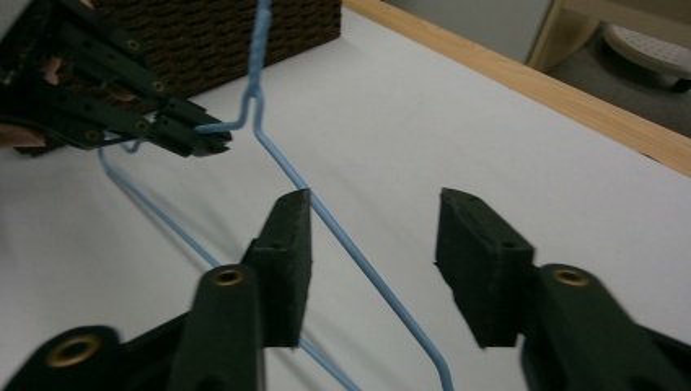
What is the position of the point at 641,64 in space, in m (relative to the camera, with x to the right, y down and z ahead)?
(1.201, -0.530, 1.425)

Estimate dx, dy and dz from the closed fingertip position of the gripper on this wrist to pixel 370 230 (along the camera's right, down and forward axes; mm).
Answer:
(11, 21, 161)

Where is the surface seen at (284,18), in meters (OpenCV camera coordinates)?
(-0.068, -0.199, 0.399)

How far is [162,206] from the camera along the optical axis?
28.9 centimetres

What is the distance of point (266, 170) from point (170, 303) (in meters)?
0.132

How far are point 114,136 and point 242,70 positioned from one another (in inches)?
9.00

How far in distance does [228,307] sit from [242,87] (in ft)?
1.237

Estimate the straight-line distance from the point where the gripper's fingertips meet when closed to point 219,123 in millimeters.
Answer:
134

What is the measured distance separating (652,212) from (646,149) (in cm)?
11.7

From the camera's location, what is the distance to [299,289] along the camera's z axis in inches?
3.11

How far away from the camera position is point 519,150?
330mm

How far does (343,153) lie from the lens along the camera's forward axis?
329 mm

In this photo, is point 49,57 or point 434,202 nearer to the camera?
point 49,57

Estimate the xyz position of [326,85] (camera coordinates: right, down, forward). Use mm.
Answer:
(-21, -124, 400)

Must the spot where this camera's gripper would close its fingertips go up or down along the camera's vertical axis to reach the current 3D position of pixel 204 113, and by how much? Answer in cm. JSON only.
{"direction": "up", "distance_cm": 5.4}

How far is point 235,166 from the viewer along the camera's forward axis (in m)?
0.317

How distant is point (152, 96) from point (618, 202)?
351 millimetres

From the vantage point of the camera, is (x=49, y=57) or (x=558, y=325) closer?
(x=558, y=325)

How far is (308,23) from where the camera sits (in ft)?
1.389

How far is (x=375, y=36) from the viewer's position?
475 mm

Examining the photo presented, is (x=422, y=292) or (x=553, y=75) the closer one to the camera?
(x=422, y=292)

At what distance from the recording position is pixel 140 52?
0.607 ft

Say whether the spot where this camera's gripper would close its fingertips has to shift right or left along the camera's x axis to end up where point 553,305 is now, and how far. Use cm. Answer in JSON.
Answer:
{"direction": "right", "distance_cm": 2.7}

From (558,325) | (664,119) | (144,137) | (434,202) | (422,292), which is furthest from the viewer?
(664,119)

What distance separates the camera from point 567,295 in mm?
62

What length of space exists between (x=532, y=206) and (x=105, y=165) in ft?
1.223

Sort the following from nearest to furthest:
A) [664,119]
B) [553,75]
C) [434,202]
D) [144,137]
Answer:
[144,137] < [434,202] < [664,119] < [553,75]
